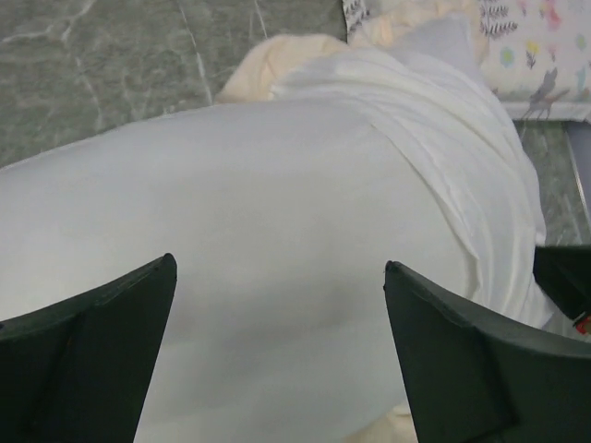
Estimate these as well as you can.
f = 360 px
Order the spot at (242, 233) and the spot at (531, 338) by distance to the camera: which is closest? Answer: The spot at (531, 338).
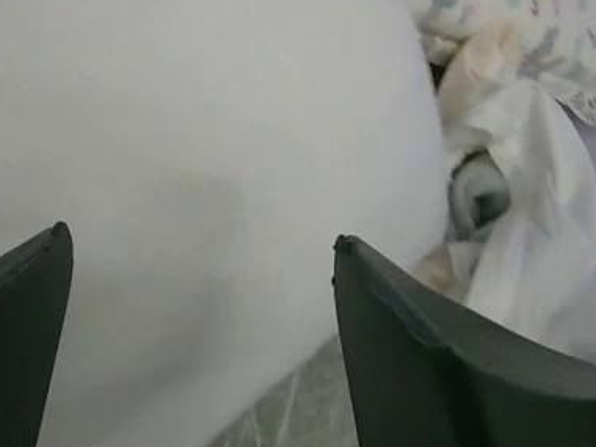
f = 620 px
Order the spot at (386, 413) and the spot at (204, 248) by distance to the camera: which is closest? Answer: The spot at (386, 413).
